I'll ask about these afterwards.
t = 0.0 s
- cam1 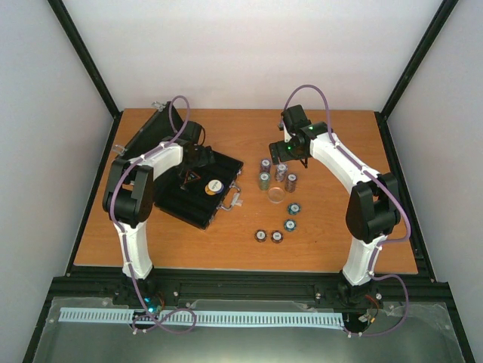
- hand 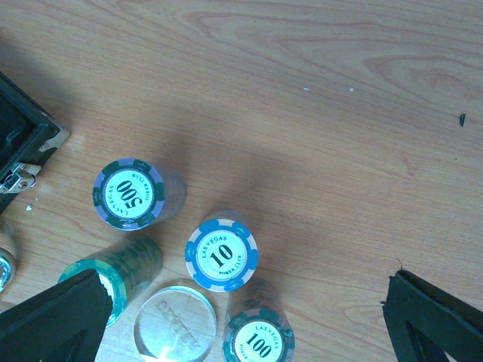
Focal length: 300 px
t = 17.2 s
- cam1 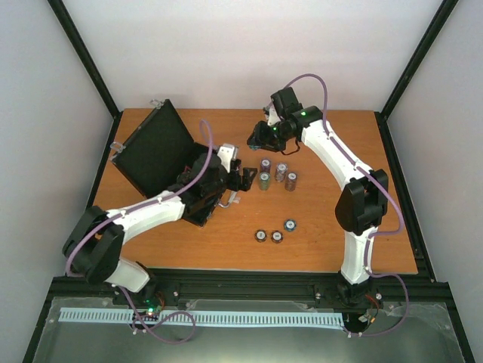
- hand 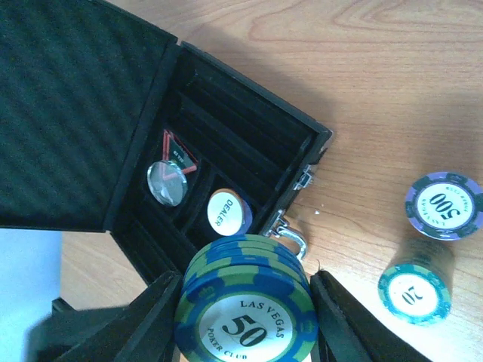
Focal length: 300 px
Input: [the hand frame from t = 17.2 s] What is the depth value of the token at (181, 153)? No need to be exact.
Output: 367 millimetres
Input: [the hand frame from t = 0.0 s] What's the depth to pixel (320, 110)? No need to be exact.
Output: 232 millimetres
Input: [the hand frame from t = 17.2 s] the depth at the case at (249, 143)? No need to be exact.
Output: 306 millimetres
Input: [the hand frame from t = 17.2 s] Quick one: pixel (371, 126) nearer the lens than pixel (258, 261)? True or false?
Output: false
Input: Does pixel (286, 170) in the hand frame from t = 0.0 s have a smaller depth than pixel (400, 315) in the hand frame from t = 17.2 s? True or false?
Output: false
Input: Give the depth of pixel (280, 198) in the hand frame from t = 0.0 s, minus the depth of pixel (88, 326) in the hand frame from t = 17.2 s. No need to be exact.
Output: 68 millimetres
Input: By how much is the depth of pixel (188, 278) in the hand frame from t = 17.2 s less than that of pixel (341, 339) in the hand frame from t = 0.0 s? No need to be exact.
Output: 143 millimetres
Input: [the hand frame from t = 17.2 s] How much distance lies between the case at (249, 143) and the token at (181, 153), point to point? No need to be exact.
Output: 103 millimetres
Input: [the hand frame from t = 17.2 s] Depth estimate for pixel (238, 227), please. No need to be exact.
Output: 311 millimetres
